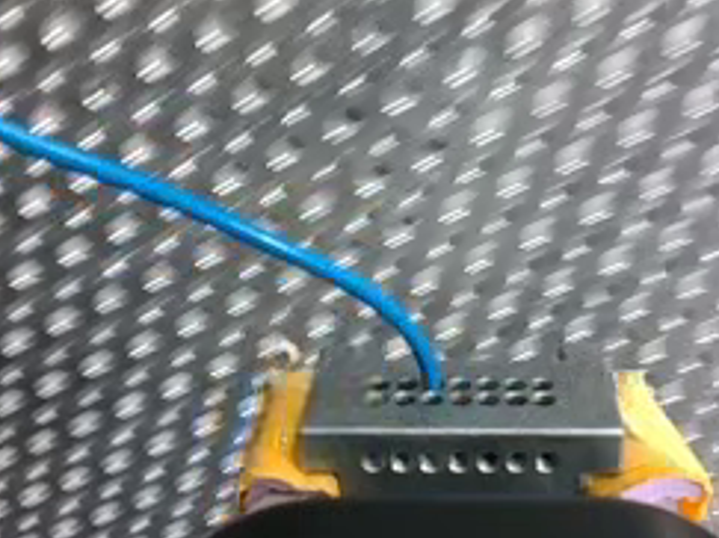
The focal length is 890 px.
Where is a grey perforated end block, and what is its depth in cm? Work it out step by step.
Position in the image: (507, 436)
Endpoints: (306, 421), (619, 421)
Span in pixels = 619 − 306 = 313 px
Real span ≈ 3.9 cm
Distance = focal length × real span ÷ span in pixels = 890 × 3.9 ÷ 313 = 11.1 cm
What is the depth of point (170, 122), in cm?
27.0
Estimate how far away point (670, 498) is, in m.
0.12
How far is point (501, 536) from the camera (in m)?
0.08
